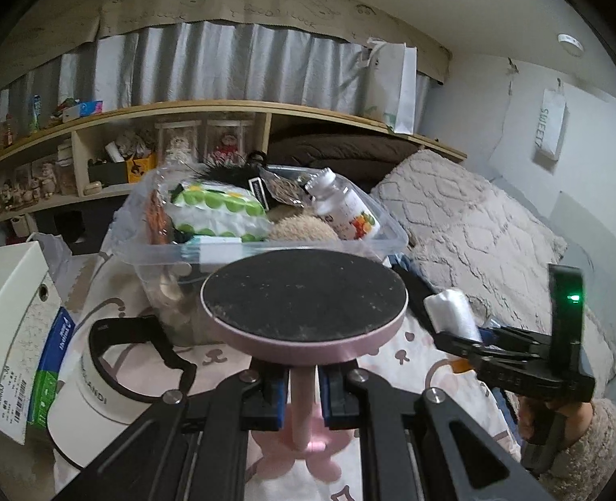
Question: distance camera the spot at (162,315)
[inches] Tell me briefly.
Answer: Around 11.0 inches.

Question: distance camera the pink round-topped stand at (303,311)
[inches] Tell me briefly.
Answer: Around 3.3 inches.

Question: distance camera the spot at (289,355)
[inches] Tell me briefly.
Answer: Around 2.8 inches.

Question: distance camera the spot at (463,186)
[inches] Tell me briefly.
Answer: Around 26.2 inches.

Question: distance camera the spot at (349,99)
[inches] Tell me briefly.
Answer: Around 40.3 inches.

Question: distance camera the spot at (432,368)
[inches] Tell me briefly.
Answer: Around 13.7 inches.

